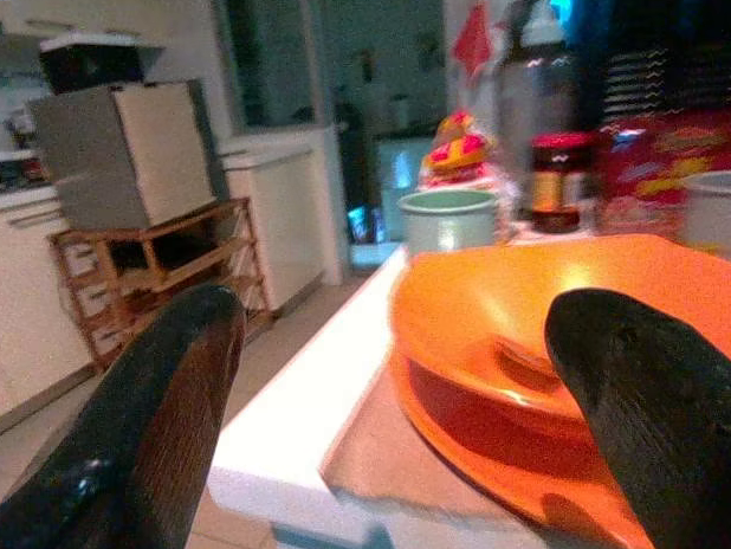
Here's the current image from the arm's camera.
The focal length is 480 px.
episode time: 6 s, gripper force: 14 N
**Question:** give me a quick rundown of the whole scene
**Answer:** A dark two-fingered gripper is open around the rim of orange dishware on a white table, with a pale green cup, a red-lidded jar and other colourful items behind it. To the left is a kitchen area with light cabinets and a wooden rack holding a big grey, boxy object. The image is a bit blurry and grainy.

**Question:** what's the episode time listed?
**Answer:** 6 s

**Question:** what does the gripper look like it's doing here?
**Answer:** It seems to be reaching for or handling the orange dishware at the edge of the white table.

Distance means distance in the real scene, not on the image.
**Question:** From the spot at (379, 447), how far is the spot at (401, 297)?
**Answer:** From the spot at (379, 447) to the spot at (401, 297) it is 7.9 cm.

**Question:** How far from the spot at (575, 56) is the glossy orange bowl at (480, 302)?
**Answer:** The straight-line distance between the glossy orange bowl at (480, 302) and the spot at (575, 56) is 42.4 cm.

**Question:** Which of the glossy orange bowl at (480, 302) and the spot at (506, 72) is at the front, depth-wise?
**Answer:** In the depth comparison of the glossy orange bowl at (480, 302) and the spot at (506, 72), the closer one is the glossy orange bowl at (480, 302).

